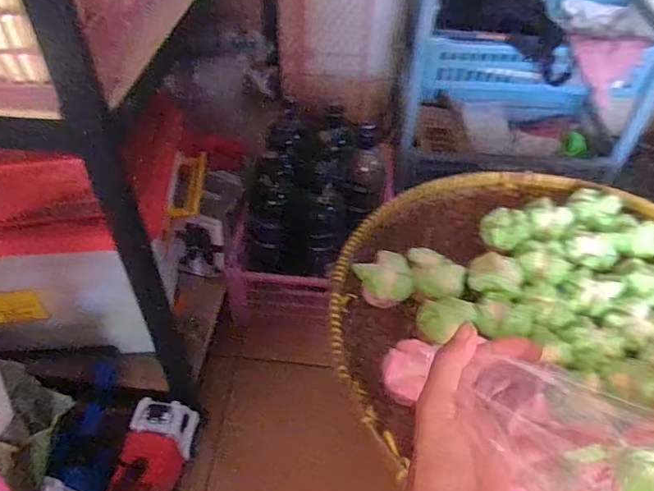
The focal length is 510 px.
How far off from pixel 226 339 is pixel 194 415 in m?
0.13

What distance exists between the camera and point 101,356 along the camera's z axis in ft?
2.32

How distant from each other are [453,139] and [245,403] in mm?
730

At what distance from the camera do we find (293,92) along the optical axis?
1.31m

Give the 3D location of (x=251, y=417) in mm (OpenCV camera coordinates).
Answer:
(-121, 274, 800)

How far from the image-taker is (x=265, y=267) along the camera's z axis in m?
0.90

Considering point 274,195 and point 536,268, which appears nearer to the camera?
point 536,268

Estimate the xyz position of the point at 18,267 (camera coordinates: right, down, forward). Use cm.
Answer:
(-38.5, 2.7, 61.9)

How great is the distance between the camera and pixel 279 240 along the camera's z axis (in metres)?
0.92

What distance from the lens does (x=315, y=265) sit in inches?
37.16

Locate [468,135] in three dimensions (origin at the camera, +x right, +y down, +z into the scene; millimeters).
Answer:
(333, -258, 1253)

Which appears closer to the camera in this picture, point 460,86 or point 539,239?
point 539,239

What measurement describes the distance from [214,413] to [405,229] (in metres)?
0.43

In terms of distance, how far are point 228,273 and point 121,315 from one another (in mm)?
199

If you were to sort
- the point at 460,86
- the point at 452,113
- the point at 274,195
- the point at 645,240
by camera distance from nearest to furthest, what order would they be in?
the point at 645,240
the point at 274,195
the point at 460,86
the point at 452,113

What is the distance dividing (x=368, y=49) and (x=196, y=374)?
89.7cm

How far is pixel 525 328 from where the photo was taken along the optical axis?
699 millimetres

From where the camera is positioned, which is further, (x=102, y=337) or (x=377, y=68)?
(x=377, y=68)

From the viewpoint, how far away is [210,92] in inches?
38.24

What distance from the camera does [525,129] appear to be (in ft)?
4.28

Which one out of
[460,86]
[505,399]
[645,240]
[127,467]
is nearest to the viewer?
[505,399]

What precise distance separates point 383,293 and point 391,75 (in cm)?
77.8

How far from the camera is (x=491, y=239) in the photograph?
81.3 cm
